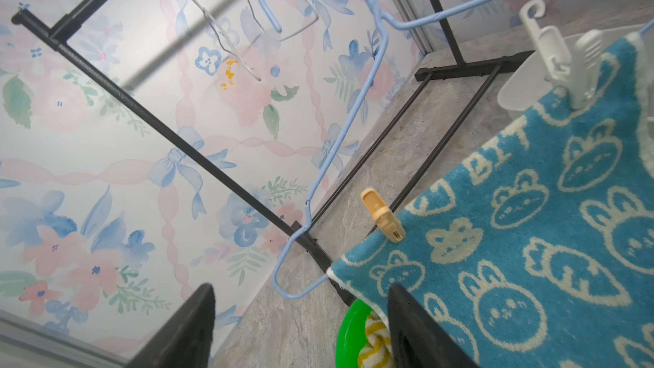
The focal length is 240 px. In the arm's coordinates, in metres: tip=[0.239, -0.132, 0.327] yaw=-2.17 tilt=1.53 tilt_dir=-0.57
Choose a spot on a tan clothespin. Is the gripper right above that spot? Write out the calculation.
Tan clothespin: pixel (383, 215)
Where the gripper would land: below the picture
Error right in the picture ~ 0.021 m
Error up in the picture ~ 0.075 m
Picture right, in the arm's axes = (cos(yaw), sin(yaw)) = (cos(-2.17), sin(-2.17)) = (-0.564, -0.826)
Picture up, in the arm's axes = (-sin(yaw), cos(yaw)) = (0.826, -0.564)
Move = error right * picture right + error up * picture up = 0.021 * (-0.564, -0.826) + 0.075 * (0.826, -0.564) = (0.050, -0.060) m
New position = tip + move = (0.239, -0.132) + (0.050, -0.060) = (0.289, -0.192) m
Distance to move = sqrt(0.050**2 + (-0.060)**2) = 0.078 m
Lined up (within 0.02 m)? 0.078 >= 0.02, so no
